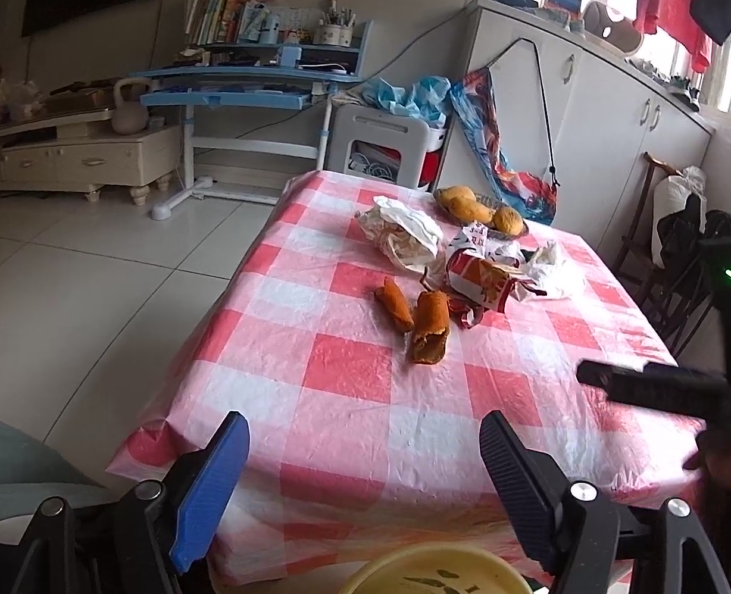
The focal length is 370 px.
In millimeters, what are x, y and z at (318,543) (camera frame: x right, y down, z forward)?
(-43, 223, 278)

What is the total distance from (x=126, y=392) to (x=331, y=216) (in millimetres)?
568

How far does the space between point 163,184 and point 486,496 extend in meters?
1.66

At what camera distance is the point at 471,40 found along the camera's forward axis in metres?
1.01

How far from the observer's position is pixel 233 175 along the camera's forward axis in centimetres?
154.6

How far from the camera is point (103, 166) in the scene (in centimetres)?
117.0

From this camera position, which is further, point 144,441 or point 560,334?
point 560,334

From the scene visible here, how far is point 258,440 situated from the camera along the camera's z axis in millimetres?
176

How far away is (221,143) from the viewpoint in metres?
1.32

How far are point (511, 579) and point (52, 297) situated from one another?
3.957 ft

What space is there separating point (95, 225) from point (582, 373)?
5.025ft

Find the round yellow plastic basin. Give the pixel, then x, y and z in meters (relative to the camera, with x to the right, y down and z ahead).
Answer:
(514, 580), at (0.148, 0.274, 0.257)

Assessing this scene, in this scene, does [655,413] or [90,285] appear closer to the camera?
[655,413]

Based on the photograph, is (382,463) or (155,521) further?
(382,463)

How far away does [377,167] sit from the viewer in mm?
1268

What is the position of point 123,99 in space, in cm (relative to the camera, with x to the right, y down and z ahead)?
(-95.2, -80.9, 106.8)

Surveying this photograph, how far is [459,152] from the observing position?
3.992ft

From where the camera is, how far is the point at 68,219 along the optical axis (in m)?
1.12
